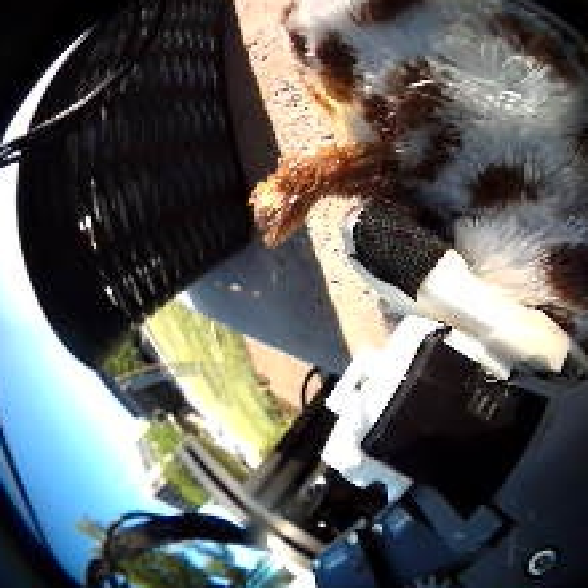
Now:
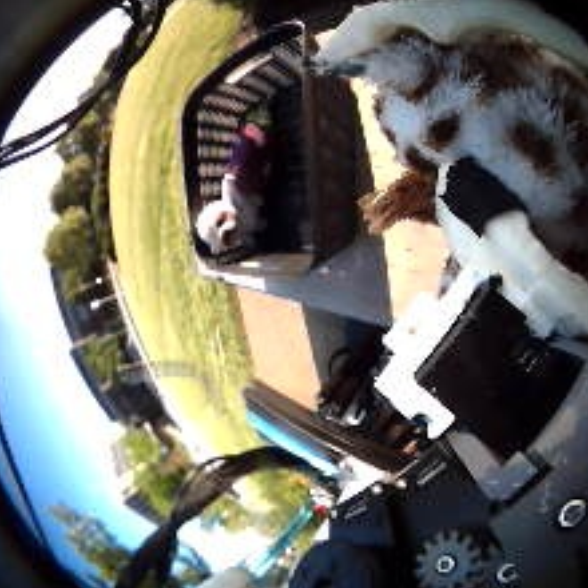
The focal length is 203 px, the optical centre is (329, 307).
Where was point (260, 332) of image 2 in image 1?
hidden
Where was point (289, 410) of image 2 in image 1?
[225, 482]
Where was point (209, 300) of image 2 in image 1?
hidden
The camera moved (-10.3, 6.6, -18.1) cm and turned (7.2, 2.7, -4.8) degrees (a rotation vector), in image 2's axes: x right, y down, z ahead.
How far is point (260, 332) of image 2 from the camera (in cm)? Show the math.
In image 1: hidden, so can't triangulate
Depth by eye ≈ 156.6 cm
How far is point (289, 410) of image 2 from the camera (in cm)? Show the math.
In image 1: (225, 482)
Lens distortion: too large to triangulate
Depth by eye ≈ 34.7 cm
